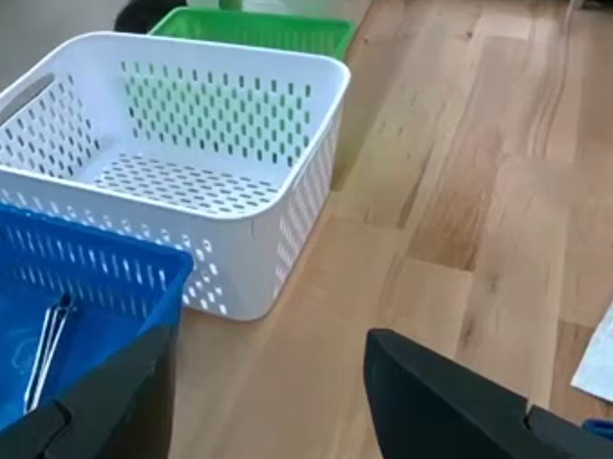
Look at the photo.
**Question:** Pick the nearer of the spot at pixel 46,2 and the spot at pixel 167,427.
**Answer:** the spot at pixel 167,427

**Question:** Pick the nearer of the spot at pixel 405,221 and the spot at pixel 490,313.
**Answer:** the spot at pixel 490,313

**Question:** Pick the nearer of the spot at pixel 559,262 and the spot at pixel 28,221.
**Answer:** the spot at pixel 28,221

**Question:** Estimate depth: the spot at pixel 9,112. Round it.
**Answer:** 33 centimeters

**Question:** Estimate, in the real 3D scene, the distance from the spot at pixel 490,313 to the spot at pixel 405,221. Round it.
**Answer:** 8 centimeters

**Question:** How far is it from the spot at pixel 559,262 over to the spot at pixel 46,2? Round it.
**Answer:** 312 centimeters

